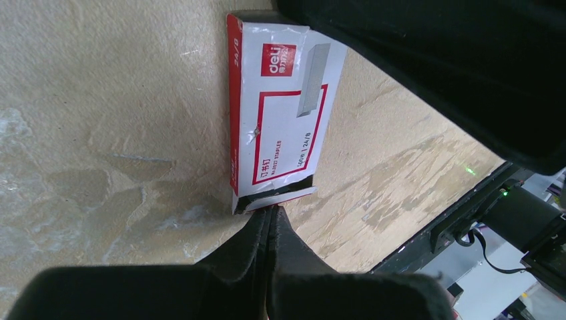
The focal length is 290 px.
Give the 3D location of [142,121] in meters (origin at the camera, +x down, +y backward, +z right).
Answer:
(-0.013, -0.090, -0.046)

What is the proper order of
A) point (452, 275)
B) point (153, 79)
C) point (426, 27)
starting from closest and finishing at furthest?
point (426, 27)
point (153, 79)
point (452, 275)

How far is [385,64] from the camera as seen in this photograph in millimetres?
70

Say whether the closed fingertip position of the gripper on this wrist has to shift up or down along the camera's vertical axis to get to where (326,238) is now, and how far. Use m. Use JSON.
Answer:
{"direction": "down", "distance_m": 0.032}

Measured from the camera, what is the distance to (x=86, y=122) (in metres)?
0.082

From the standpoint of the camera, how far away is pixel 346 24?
7.4 centimetres

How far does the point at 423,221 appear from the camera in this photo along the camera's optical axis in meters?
0.311

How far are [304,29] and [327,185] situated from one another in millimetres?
101

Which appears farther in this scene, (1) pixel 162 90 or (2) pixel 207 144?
(2) pixel 207 144

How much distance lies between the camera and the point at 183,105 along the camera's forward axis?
0.094m

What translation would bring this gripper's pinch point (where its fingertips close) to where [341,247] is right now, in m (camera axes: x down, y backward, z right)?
(0.045, -0.087, 0.052)

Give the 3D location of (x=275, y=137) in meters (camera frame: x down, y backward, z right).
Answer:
(-0.010, -0.110, -0.004)

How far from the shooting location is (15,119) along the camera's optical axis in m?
0.073

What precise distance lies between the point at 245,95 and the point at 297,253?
5.1cm

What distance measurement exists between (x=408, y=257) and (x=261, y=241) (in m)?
0.316

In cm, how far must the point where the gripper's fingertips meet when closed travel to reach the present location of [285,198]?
1.4

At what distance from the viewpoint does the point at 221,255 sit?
8.2 cm

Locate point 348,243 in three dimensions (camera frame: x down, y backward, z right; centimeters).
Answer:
(6.8, -23.9, 5.0)

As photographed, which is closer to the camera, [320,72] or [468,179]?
[320,72]

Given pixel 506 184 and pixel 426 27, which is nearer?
pixel 426 27

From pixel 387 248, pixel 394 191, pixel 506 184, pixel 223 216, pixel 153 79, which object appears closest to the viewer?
pixel 153 79

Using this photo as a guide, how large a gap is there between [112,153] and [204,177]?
1.38 inches

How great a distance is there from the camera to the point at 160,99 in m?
0.089

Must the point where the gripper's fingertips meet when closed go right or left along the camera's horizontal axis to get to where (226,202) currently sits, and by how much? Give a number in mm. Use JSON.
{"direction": "left", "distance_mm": 20}

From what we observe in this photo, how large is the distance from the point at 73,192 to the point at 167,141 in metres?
0.034

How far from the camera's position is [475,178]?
32.1 centimetres

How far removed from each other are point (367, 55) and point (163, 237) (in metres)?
0.109
